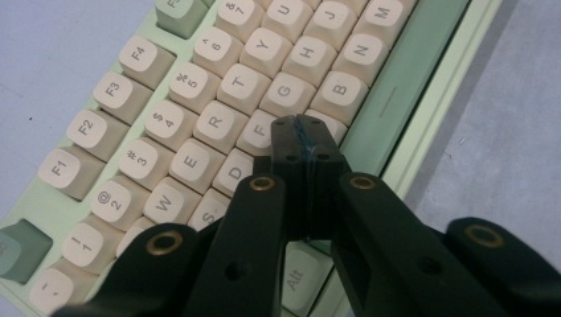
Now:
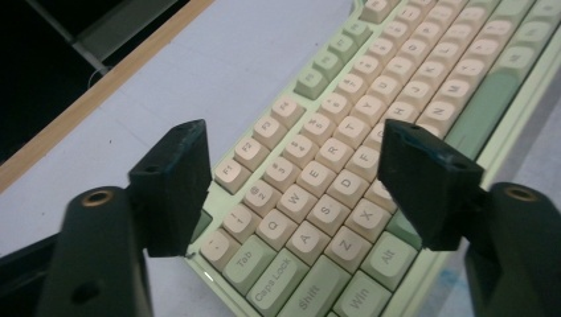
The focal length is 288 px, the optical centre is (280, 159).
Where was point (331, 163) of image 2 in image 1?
[214, 141]
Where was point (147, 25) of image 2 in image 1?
out of view
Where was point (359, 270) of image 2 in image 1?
hidden
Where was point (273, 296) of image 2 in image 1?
out of view
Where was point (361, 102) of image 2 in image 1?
[253, 40]
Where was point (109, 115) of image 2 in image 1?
out of view
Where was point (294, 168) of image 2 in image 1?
[161, 155]
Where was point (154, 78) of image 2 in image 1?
out of view
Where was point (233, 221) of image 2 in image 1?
[76, 248]
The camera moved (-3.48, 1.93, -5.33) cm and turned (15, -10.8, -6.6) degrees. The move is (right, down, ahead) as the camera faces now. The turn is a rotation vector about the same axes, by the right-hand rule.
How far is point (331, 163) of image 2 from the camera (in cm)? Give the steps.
In image 1: (214, 141)
Lens distortion: small
With the camera's turn undone = (214, 141) rotated by (-15, 10.8, 6.6) degrees = (267, 212)
Disparity in x = 267 − 331 = -64 px
Pixels from centre = 267 − 280 = -13 px
Depth = (focal length × move right − pixels from centre × move ahead) / disparity = (288 × (-3.48) − (-13) × (-5.33)) / (-64) = (-1002.24 − 69.29) / (-64) = -1071.53 / (-64) = 16.7 cm
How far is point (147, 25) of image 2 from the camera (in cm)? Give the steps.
In image 1: out of view, so can't triangulate
Depth by eye ≈ 148.8 cm
